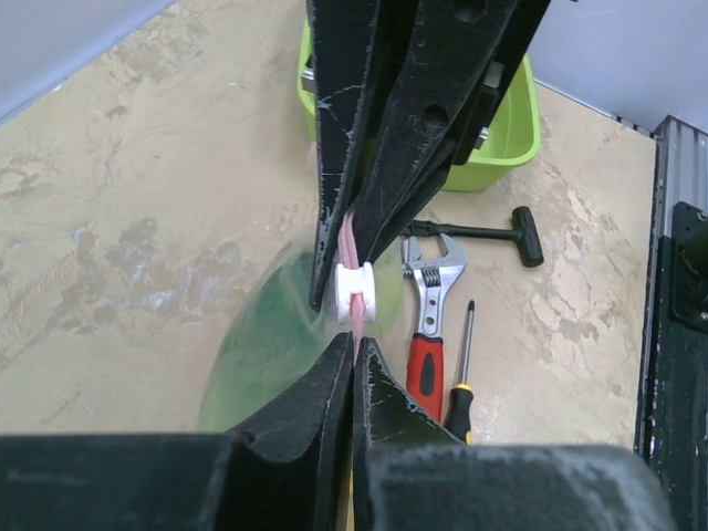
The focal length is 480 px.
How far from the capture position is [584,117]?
2.310ft

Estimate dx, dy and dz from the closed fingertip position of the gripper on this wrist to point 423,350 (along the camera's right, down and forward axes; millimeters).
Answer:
(63, 53, 289)

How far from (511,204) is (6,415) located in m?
0.533

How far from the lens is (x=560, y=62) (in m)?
0.751

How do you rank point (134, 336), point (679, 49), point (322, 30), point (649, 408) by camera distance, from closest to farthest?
point (322, 30) < point (134, 336) < point (649, 408) < point (679, 49)

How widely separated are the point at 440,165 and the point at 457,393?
0.951ft

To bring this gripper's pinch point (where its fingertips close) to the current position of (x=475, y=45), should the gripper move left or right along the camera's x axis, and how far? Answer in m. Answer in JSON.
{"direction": "right", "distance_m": 0.030}

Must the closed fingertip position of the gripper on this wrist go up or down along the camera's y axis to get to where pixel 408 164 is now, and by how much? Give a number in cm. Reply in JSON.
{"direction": "up", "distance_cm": 5.6}

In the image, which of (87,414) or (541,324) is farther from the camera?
(541,324)

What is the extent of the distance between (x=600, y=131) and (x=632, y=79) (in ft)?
0.382

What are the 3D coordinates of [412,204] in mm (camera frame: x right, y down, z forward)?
(22, -23, 180)

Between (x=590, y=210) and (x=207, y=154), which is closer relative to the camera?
(x=207, y=154)

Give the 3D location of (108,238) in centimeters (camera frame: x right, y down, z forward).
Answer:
(-22.6, -2.5, 45.4)

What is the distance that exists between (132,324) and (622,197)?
0.609 m

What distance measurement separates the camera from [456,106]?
0.438 ft

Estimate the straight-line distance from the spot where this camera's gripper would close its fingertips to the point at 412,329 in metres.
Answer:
0.321

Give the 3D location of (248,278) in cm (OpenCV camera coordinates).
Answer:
(-9.9, 1.2, 45.8)

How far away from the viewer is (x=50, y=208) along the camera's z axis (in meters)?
0.458

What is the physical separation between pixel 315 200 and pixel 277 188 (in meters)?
0.043

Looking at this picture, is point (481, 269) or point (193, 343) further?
point (481, 269)

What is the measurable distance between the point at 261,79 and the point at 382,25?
51.8 centimetres

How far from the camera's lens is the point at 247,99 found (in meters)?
0.581

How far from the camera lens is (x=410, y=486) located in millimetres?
31

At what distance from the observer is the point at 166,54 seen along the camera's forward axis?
1.950 ft

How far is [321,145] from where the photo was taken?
5.89 inches

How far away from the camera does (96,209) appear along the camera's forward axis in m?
0.467

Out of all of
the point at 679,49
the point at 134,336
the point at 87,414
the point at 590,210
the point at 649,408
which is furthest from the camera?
the point at 679,49
